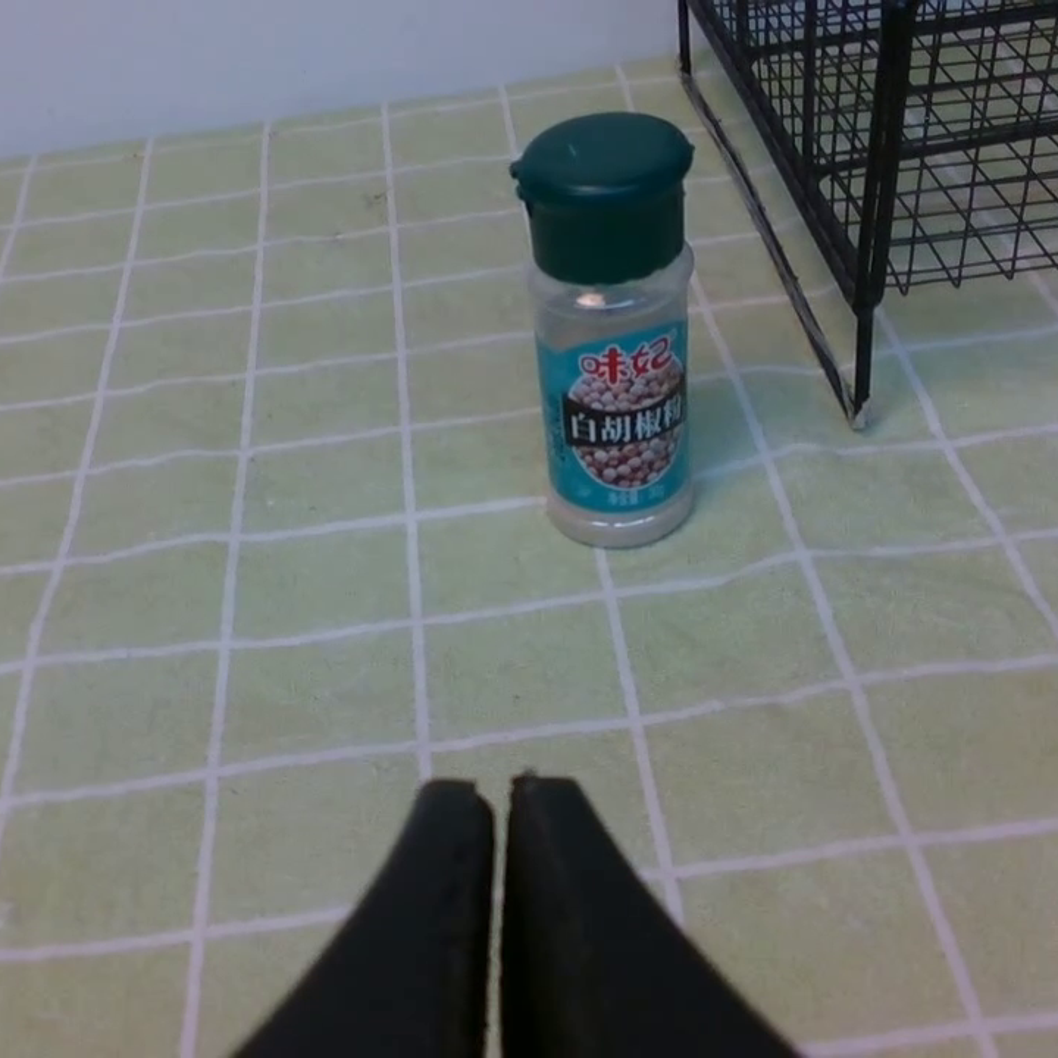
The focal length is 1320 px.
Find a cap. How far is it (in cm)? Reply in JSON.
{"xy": [603, 166], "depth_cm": 27.9}
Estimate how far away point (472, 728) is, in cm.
30.1
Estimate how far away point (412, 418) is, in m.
0.390
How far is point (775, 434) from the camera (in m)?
0.364
